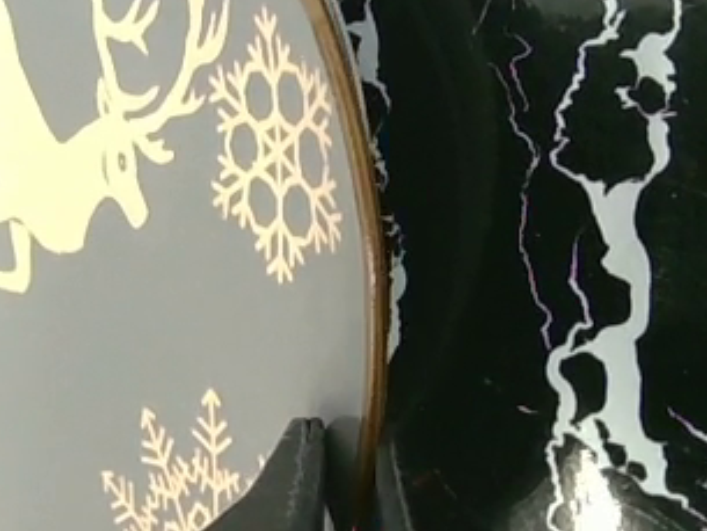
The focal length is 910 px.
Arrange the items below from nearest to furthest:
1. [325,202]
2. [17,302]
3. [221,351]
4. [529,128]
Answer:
[325,202] < [221,351] < [529,128] < [17,302]

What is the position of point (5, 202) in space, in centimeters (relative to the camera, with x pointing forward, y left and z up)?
(21.7, 8.3, 1.5)

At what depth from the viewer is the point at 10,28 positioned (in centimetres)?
20.6

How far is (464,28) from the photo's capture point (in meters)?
0.200

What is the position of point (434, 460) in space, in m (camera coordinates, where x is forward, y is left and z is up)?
(0.204, -0.018, -0.044)

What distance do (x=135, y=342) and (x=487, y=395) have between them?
3.01 inches

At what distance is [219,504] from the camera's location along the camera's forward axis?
0.177m

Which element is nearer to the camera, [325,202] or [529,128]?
[325,202]

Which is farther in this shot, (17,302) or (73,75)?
(17,302)

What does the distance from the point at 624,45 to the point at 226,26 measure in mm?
79

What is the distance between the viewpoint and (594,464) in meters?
0.185

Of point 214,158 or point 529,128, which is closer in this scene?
point 214,158

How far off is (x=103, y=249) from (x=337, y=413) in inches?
2.98

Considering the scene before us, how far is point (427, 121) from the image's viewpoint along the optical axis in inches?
8.05

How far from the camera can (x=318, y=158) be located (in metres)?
0.147

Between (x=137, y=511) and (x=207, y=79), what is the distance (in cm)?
9.5

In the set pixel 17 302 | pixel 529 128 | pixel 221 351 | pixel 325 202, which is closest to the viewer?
pixel 325 202

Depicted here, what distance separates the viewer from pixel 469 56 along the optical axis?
19.9cm

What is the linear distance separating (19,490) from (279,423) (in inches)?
3.86

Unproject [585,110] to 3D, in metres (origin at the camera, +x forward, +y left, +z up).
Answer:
(0.186, -0.047, 0.031)

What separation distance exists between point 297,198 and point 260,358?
3.1 centimetres

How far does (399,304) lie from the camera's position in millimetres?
208

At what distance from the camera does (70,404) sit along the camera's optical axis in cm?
20.9
